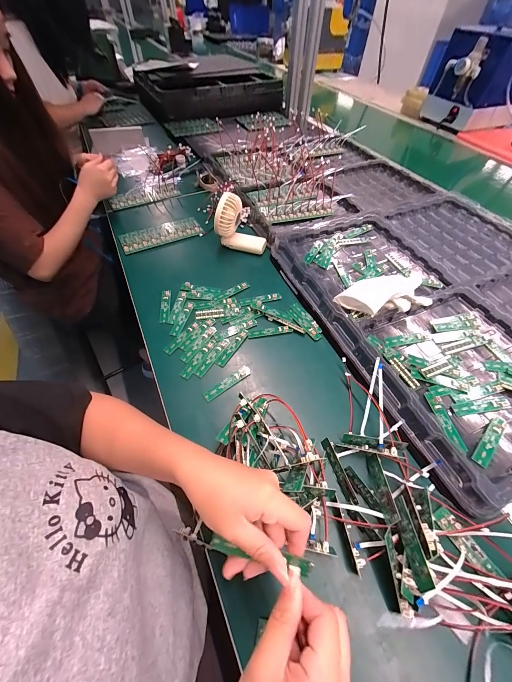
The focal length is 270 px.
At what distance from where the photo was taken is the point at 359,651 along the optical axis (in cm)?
26.6

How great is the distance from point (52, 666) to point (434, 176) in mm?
1758

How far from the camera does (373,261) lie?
1.882 feet

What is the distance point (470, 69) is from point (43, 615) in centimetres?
173.8

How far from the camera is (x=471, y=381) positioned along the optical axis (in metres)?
0.405

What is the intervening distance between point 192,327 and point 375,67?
7.527 feet

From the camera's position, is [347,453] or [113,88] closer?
[347,453]

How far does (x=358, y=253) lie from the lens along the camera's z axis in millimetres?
594

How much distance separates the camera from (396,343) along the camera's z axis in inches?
17.56

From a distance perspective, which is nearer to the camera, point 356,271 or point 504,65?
point 356,271

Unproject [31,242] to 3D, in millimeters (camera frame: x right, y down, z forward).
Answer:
(-486, -215, 575)

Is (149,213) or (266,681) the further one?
(149,213)

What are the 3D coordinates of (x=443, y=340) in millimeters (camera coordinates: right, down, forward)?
(320, 0, 453)

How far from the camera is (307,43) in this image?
39.78 inches

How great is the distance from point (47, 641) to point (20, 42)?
145.8 cm

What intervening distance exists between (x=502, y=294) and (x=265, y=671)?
665 millimetres

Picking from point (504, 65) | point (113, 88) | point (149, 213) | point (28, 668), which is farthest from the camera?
point (113, 88)

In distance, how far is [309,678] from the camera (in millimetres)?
157

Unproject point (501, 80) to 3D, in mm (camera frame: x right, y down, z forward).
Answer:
(933, -993, 1007)

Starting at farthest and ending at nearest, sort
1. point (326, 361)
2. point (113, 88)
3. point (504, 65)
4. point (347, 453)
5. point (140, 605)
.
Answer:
point (113, 88) → point (504, 65) → point (326, 361) → point (347, 453) → point (140, 605)

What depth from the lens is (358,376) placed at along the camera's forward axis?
0.425m

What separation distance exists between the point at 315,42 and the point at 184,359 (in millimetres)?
1357

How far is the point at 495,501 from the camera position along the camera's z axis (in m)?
0.299
